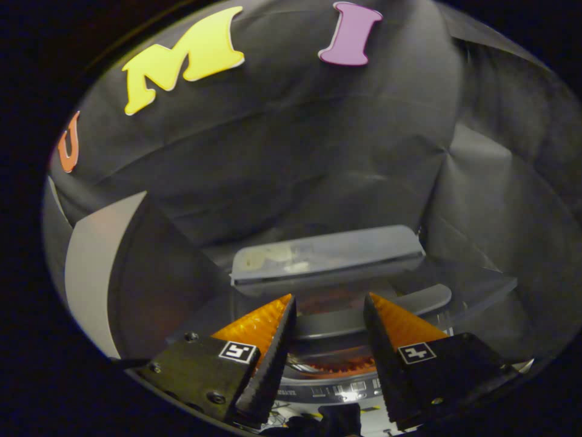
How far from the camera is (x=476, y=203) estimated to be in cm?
36.9

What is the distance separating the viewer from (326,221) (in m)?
0.79

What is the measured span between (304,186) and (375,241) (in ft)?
1.30

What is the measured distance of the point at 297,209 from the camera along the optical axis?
0.76 meters

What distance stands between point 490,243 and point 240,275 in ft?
2.05

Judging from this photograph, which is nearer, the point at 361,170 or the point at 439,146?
the point at 439,146

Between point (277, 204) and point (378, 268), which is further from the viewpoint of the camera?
point (277, 204)

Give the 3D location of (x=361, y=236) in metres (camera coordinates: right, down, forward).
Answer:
(0.124, 0.036, 0.336)

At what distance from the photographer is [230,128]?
44.5cm

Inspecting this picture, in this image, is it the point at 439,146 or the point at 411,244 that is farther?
the point at 439,146

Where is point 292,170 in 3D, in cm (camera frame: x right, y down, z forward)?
(0.0, -16.9, 59.8)

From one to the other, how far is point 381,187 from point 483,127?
43.2 cm

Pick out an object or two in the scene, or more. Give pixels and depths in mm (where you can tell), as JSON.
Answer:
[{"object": "pale grey upright panel", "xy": [93, 273]}, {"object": "grey folding lid", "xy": [329, 255], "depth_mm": 320}, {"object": "washing machine", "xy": [335, 388]}]

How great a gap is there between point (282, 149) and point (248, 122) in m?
0.13

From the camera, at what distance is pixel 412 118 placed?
415mm

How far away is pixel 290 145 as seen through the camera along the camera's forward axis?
0.52 m

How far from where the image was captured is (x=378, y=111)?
0.44m

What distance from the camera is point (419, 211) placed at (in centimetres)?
61.7
